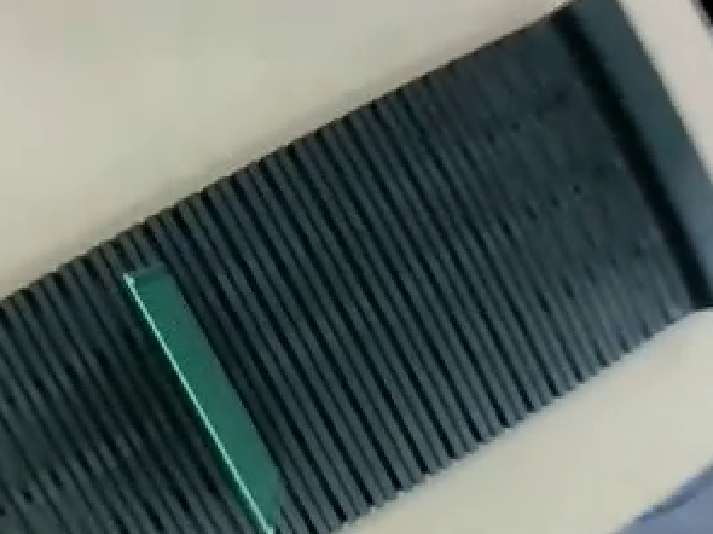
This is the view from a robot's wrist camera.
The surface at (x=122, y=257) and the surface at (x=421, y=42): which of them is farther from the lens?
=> the surface at (x=421, y=42)
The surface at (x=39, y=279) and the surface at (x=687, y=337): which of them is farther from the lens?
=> the surface at (x=687, y=337)
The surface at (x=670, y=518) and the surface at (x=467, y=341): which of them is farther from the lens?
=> the surface at (x=670, y=518)
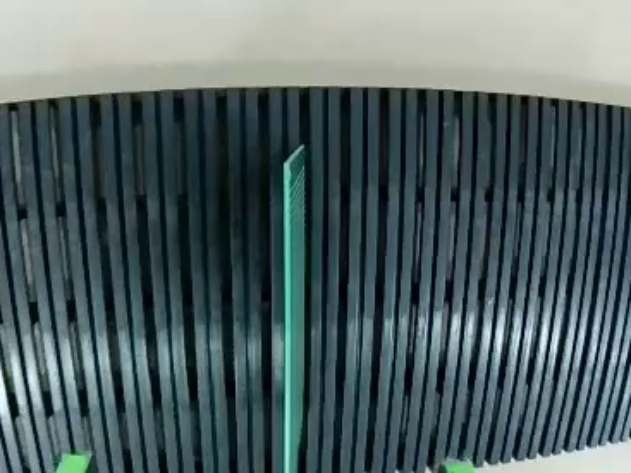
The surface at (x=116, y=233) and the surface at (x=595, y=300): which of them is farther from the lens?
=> the surface at (x=595, y=300)
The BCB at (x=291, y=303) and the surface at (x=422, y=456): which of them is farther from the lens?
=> the surface at (x=422, y=456)
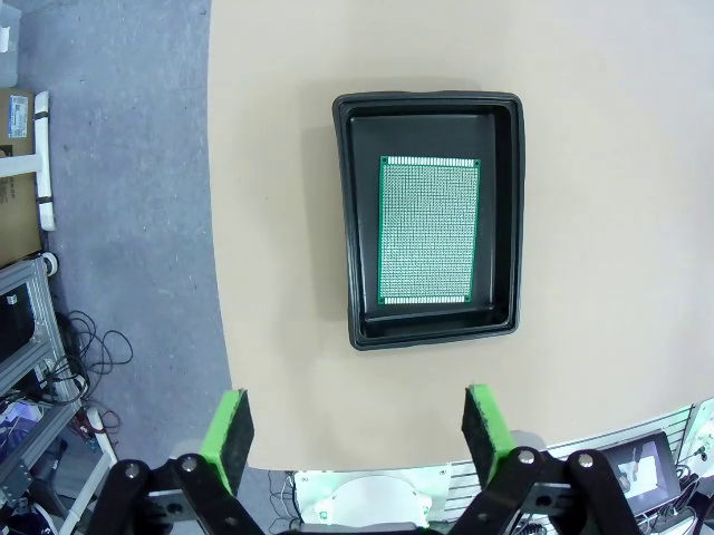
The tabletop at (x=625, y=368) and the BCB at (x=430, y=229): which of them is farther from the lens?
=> the tabletop
